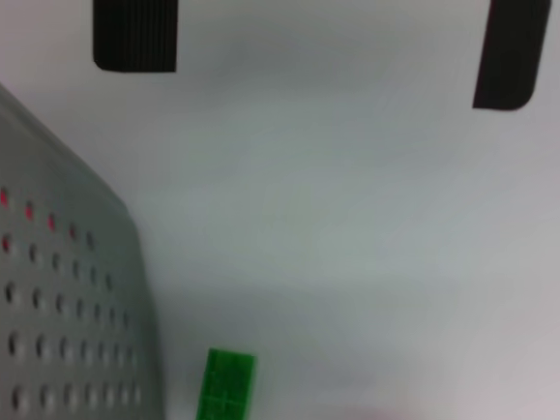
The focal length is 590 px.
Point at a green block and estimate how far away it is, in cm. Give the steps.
Position in the image: (224, 400)
Opposite edges: (199, 397), (248, 406)
Span in the image = sqrt((248 - 199)^2 + (406 - 397)^2) = 50 px
Actual span: about 1.6 cm
Depth = focal length * actual span / span in the image = 590 * 1.6 / 50 = 18.9 cm
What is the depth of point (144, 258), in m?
0.217
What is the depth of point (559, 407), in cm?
18.5
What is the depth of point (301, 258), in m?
0.209
